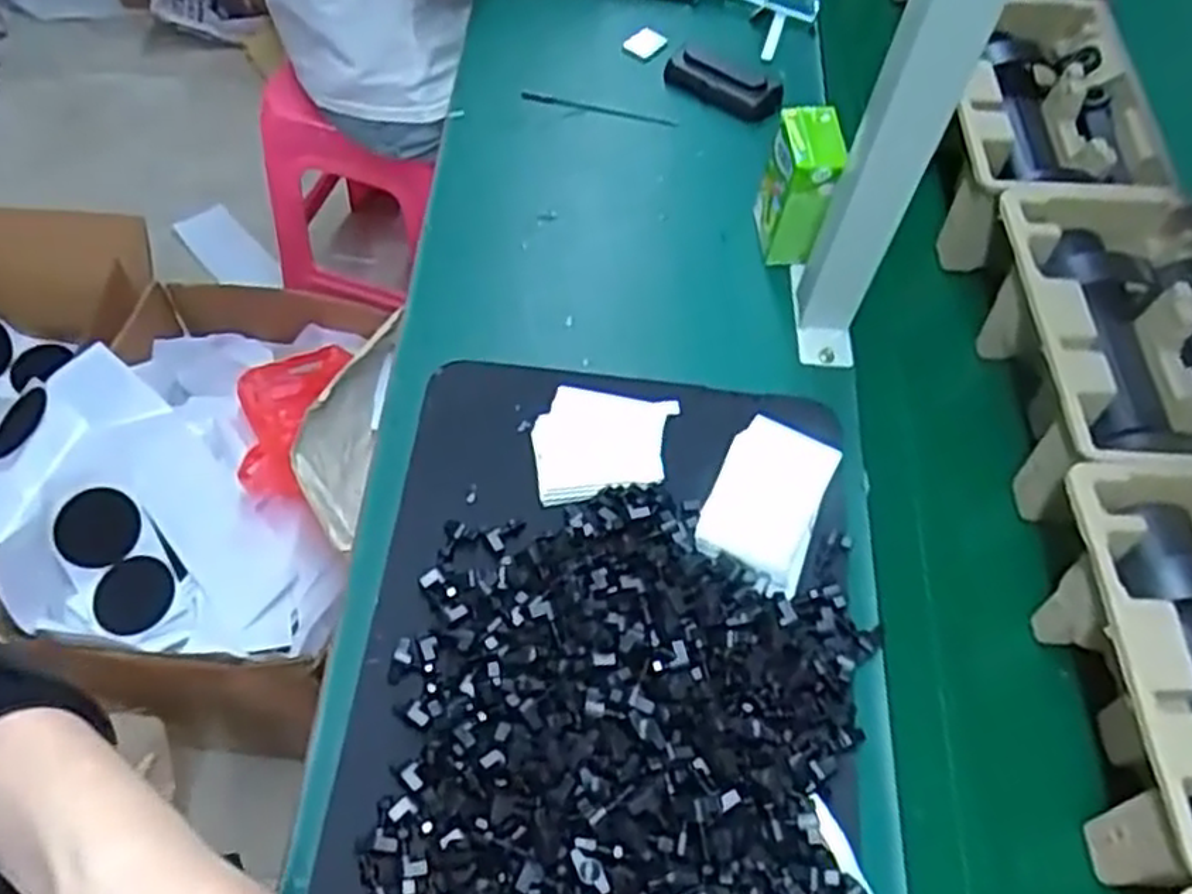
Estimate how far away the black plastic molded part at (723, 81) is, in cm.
87.0
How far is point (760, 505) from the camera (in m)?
0.592
